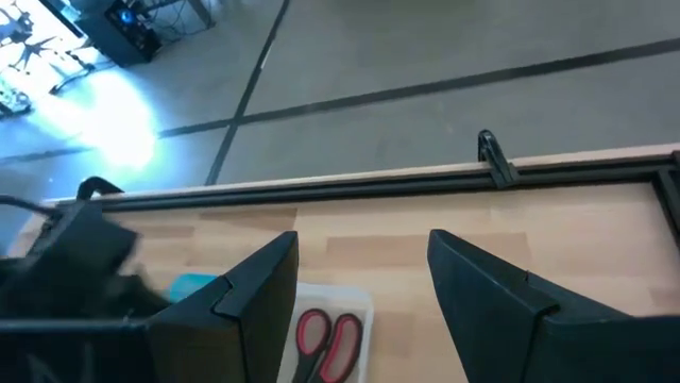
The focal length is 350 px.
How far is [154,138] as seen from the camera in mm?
2417

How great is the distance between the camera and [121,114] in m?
2.802

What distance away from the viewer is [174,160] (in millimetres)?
2192

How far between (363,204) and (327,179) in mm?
64

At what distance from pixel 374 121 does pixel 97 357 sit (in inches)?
71.44

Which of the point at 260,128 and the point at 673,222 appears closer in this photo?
the point at 673,222

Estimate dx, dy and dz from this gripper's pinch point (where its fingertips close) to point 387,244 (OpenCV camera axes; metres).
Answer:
(0.045, 0.042, 0.290)

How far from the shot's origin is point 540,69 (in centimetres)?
161.5

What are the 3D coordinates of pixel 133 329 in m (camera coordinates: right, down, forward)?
(-0.020, 0.014, 0.034)

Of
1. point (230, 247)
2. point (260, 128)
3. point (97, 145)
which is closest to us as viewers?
point (230, 247)

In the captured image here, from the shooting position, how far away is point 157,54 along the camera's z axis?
3209mm

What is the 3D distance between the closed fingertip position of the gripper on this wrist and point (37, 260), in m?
0.207

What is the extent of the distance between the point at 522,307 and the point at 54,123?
13.658 ft

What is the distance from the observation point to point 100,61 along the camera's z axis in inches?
138.68

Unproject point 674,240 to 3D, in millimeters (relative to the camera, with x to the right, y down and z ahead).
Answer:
(298, 44, 305)

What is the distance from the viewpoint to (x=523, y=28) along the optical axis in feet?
5.893

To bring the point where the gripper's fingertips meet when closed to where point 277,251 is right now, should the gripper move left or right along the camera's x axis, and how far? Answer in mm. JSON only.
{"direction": "left", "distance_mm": 26}

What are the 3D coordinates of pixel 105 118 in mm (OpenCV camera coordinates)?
(-1951, -607, 2864)

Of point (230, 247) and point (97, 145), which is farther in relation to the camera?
point (97, 145)

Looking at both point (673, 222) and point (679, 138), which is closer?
point (673, 222)

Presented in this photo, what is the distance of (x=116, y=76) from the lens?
10.754 ft

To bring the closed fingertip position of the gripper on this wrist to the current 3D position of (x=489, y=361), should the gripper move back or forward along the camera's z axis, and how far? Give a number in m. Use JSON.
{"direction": "back", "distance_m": 0.035}

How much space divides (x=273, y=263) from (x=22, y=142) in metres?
4.352

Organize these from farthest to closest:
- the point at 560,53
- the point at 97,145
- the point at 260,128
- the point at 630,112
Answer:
the point at 97,145 → the point at 260,128 → the point at 560,53 → the point at 630,112

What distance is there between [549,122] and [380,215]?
135.7 cm

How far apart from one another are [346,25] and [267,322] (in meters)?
2.608

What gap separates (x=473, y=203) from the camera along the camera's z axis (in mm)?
389
